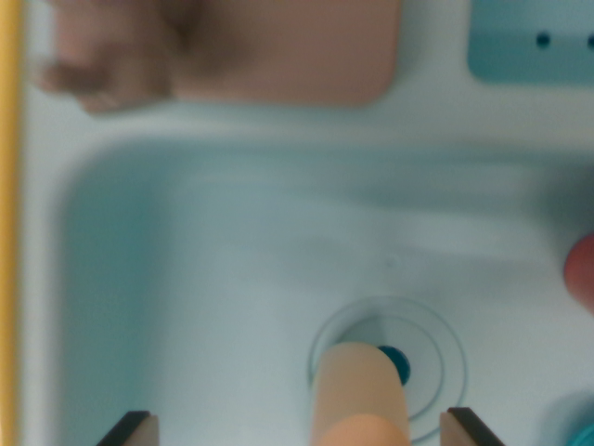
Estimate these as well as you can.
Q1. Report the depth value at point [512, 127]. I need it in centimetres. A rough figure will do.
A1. 15 cm

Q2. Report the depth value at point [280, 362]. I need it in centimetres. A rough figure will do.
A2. 22 cm

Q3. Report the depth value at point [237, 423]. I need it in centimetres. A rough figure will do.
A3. 23 cm

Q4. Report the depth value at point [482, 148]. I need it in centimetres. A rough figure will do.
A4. 15 cm

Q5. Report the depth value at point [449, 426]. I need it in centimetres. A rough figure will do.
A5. 13 cm

